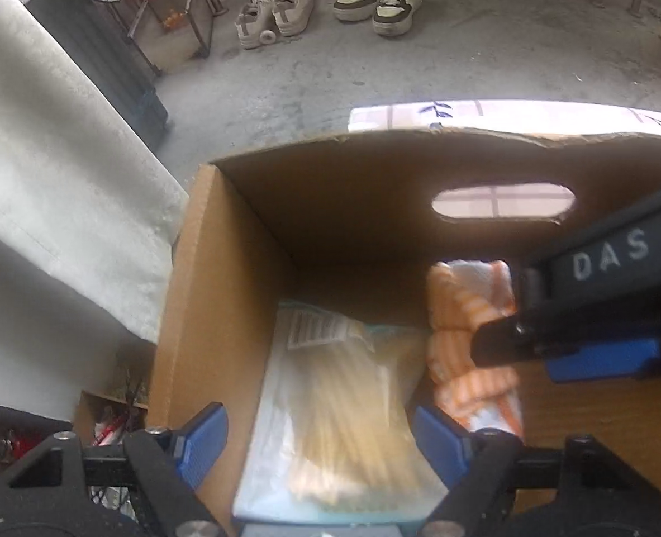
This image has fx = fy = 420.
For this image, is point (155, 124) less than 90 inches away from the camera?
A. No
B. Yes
B. Yes
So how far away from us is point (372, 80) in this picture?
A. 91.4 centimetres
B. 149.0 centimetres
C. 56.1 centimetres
A. 91.4 centimetres
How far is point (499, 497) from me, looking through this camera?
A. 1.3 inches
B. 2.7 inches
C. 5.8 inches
B. 2.7 inches
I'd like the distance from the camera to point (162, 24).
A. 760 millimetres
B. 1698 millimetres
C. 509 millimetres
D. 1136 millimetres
D. 1136 millimetres
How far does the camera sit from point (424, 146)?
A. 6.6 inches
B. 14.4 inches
A. 6.6 inches
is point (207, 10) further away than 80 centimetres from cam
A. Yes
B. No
A. Yes
